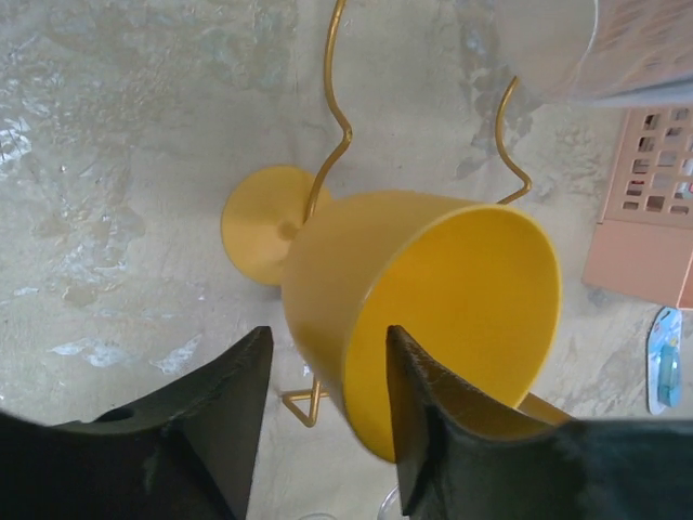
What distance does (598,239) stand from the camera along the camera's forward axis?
423 mm

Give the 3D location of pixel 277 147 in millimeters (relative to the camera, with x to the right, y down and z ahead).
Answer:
(-44, -69, 251)

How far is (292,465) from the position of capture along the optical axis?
1.002 ft

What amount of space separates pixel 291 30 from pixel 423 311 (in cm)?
17.8

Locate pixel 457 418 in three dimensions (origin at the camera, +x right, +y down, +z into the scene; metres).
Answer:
(0.018, 0.027, 0.072)

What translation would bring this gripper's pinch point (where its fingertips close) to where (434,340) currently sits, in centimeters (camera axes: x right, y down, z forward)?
(4.2, 0.7, 2.5)

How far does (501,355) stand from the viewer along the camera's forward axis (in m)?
0.156

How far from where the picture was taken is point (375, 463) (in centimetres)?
34.5

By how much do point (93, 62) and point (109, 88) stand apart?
0.013m

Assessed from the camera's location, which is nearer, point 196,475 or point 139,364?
point 196,475

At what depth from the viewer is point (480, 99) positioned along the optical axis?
31.8 centimetres

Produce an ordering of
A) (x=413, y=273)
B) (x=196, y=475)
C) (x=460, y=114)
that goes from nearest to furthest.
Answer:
(x=196, y=475) → (x=413, y=273) → (x=460, y=114)

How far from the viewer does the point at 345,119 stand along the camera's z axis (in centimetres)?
26.7

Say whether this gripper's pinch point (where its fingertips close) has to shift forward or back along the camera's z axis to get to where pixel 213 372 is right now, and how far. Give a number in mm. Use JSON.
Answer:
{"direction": "back", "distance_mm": 49}

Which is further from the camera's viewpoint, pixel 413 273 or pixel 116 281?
pixel 116 281

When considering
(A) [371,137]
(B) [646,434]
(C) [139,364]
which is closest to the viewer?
(B) [646,434]

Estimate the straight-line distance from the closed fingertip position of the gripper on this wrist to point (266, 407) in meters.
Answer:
0.162

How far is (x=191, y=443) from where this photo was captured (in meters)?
0.070

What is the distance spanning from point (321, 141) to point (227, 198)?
0.225ft

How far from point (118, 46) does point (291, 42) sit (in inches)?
3.58

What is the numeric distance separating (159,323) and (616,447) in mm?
245

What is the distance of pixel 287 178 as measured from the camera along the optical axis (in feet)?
0.835

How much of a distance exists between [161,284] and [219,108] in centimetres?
10.3

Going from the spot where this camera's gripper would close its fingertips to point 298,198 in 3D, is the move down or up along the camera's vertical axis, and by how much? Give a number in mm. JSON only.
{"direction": "up", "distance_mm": 65}

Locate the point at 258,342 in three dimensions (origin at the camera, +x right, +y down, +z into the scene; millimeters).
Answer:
(-27, 23, 124)

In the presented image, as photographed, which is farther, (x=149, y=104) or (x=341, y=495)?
(x=341, y=495)

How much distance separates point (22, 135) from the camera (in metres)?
0.192
